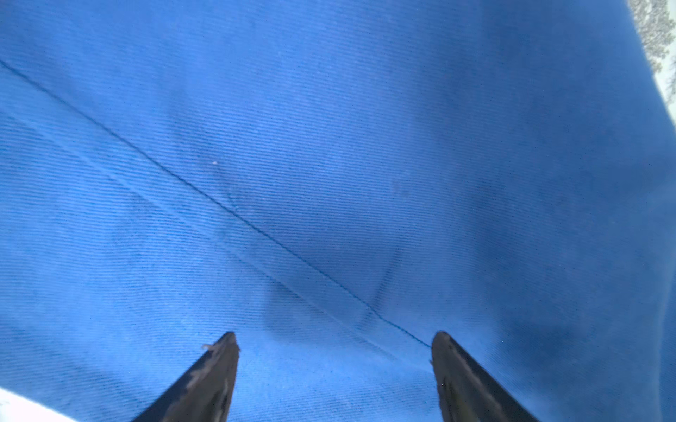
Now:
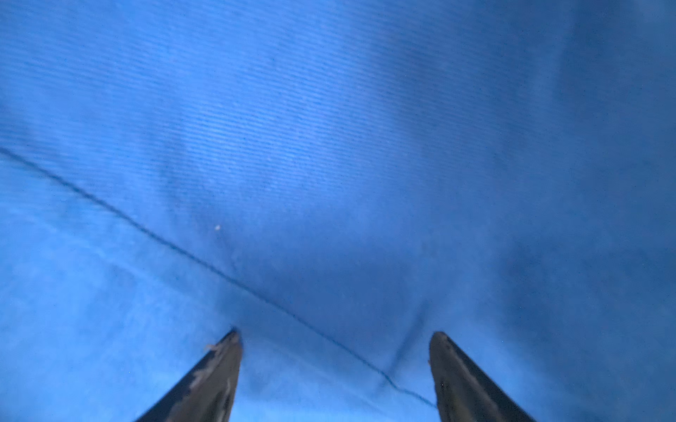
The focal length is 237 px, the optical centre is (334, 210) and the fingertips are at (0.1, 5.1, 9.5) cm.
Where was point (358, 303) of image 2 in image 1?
[340, 235]
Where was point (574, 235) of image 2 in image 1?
[529, 167]
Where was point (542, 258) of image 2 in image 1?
[502, 189]
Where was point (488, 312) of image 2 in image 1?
[460, 246]
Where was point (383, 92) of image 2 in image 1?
[344, 46]
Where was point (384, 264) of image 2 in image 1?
[360, 200]
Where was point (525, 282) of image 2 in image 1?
[490, 213]
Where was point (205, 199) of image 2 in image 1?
[204, 139]
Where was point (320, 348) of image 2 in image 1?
[309, 278]
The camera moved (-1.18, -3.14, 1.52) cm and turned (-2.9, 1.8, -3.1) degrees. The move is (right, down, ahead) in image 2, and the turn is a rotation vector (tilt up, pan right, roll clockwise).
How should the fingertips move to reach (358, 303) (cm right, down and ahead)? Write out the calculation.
Match in image 1: (340, 235)
Lens distortion: small
Corrected for the turn = (340, 235) rotated by (2.9, -1.8, 3.1) degrees = (332, 223)
Disparity in y = 223 − 303 = -80 px
Pixels from centre = 223 − 210 = 13 px
Depth = (focal length × move down − pixels from centre × move ahead) / disparity = (237 × (-3.14) − 13 × 1.52) / (-80) = (-744.18 − 19.76) / (-80) = -763.94 / (-80) = 9.5 cm
Right of the camera ≈ 1.0 cm
Down from the camera ≈ 3.5 cm
Offset = (right, down, depth) − fingertips = (1.0, 3.5, 9.5) − (0.1, 5.1, 9.5) = (0.9, -1.6, 0.0) cm
Is that point where the fingertips would close? maybe
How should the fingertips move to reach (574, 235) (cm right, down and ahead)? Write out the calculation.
Match in image 1: (529, 167)
Lens distortion: small
Corrected for the turn = (529, 167) rotated by (2.9, -1.8, 3.1) degrees = (521, 166)
Disparity in y = 166 − 235 = -69 px
Pixels from centre = 166 − 210 = -44 px
Depth = (focal length × move down − pixels from centre × move ahead) / disparity = (237 × (-3.14) − (-44) × 1.52) / (-69) = (-744.18 − (-66.88)) / (-69) = -677.3 / (-69) = 9.8 cm
Right of the camera = (x − centre x) × depth / focal length = (574 − 334) × 9.8 / 237 = 9.9 cm
Down from the camera = (y − centre y) × depth / focal length = (235 − 210) × 9.8 / 237 = 1.0 cm
Offset = (right, down, depth) − fingertips = (9.9, 1.0, 9.8) − (0.1, 5.1, 9.5) = (9.8, -4.1, 0.3) cm
Is that point where the fingertips would close? no
